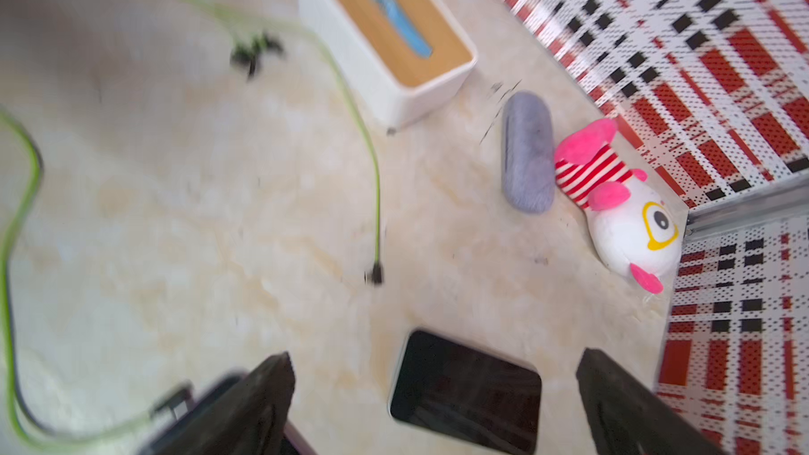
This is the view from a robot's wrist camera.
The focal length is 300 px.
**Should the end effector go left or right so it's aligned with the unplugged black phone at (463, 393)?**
right

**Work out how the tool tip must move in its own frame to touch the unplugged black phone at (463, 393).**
right: 2.7 cm, down: 17.1 cm, forward: 11.0 cm

